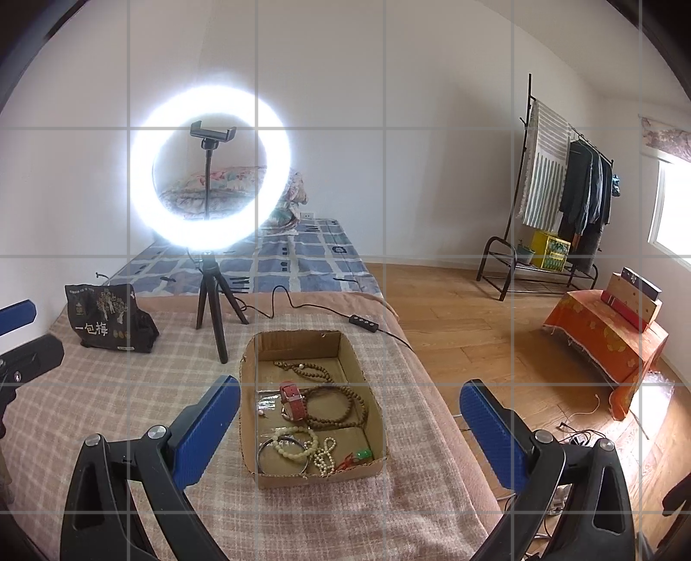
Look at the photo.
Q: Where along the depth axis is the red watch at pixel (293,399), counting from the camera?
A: 333 mm
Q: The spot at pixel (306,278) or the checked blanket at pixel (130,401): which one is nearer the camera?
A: The checked blanket at pixel (130,401)
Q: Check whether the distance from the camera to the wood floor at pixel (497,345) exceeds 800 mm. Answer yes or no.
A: Yes
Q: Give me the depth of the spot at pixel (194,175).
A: 1015 mm
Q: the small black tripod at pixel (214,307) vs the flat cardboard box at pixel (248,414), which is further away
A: The small black tripod
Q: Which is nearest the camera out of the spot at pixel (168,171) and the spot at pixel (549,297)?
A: The spot at pixel (168,171)
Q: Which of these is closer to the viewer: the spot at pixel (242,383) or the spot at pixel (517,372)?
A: The spot at pixel (242,383)
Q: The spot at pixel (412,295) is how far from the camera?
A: 1531 mm
